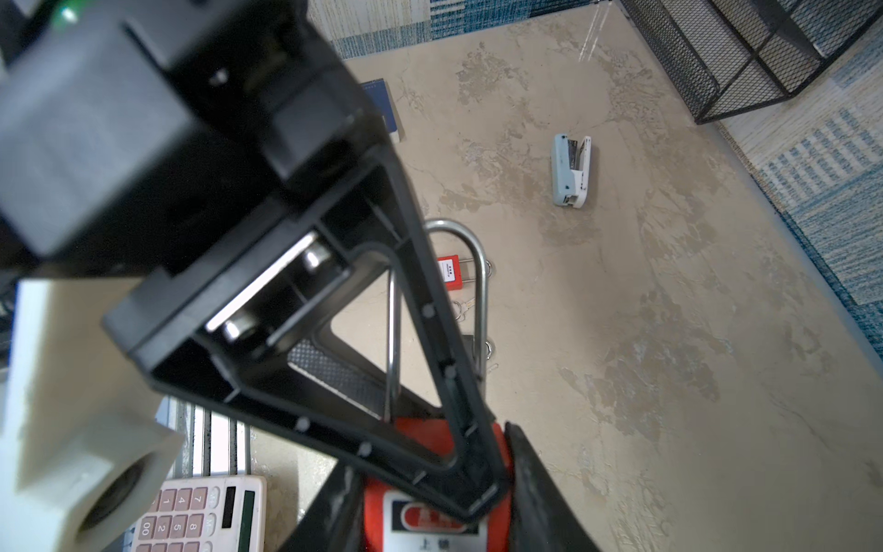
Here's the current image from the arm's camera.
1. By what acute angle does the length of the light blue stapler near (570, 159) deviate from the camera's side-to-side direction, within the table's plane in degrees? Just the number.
85
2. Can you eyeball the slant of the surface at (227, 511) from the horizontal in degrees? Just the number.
8
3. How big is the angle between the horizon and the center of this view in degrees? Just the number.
69
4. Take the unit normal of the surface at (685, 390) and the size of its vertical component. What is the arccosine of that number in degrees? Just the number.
0
